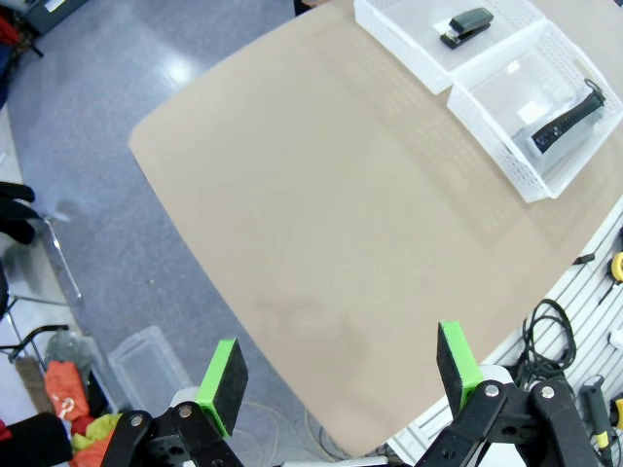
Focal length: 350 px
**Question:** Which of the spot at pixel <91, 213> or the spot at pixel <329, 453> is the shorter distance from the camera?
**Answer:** It's the spot at pixel <329, 453>.

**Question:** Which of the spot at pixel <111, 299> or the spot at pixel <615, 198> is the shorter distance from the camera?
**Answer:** It's the spot at pixel <615, 198>.

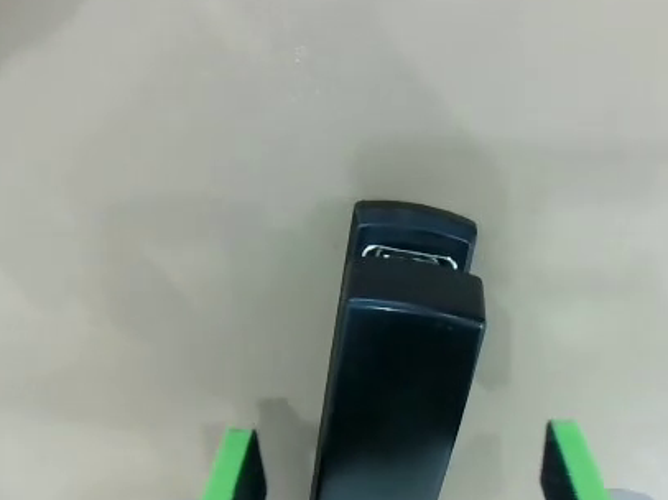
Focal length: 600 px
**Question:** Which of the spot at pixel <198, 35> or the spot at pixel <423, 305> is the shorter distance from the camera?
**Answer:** It's the spot at pixel <423, 305>.

